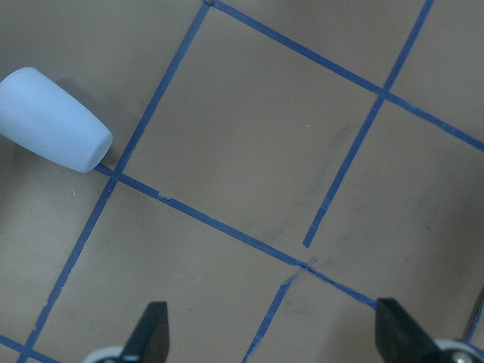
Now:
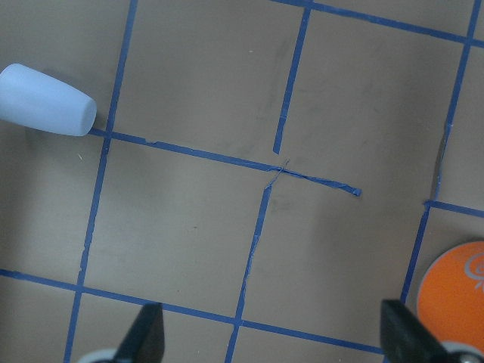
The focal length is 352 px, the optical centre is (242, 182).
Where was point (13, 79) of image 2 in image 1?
[20, 87]
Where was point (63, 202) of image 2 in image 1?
[37, 241]
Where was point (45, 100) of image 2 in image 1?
[53, 124]
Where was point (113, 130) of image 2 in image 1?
[123, 172]
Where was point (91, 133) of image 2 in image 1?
[95, 169]
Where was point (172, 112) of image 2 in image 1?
[199, 169]
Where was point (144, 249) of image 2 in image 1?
[119, 322]
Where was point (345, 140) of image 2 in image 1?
[385, 251]
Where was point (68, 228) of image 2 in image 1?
[34, 273]
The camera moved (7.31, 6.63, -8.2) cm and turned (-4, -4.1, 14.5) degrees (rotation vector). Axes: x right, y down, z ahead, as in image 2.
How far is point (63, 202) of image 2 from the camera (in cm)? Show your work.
Same point in image 1: (37, 241)
Lens distortion: small
Corrected for the turn = (37, 241) rotated by (4, 4.1, -14.5) degrees = (89, 258)
Shift in y = 258 − 202 = 56 px
Pixels from centre = 258 − 182 = 76 px
Depth = (focal length × move down − pixels from centre × move ahead) / shift = (352 × 6.63 − 76 × (-8.2)) / 56 = (2333.76 − (-623.2)) / 56 = 2956.96 / 56 = 52.8 cm
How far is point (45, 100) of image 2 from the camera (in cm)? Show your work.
Same point in image 1: (53, 124)
Lens distortion: small
Corrected for the turn = (53, 124) rotated by (4, 4.1, -14.5) degrees = (71, 146)
Shift in y = 146 − 100 = 46 px
Pixels from centre = 146 − 182 = -36 px
Depth = (focal length × move down − pixels from centre × move ahead) / shift = (352 × 6.63 − (-36) × (-8.2)) / 46 = (2333.76 − 295.2) / 46 = 2038.56 / 46 = 44.3 cm
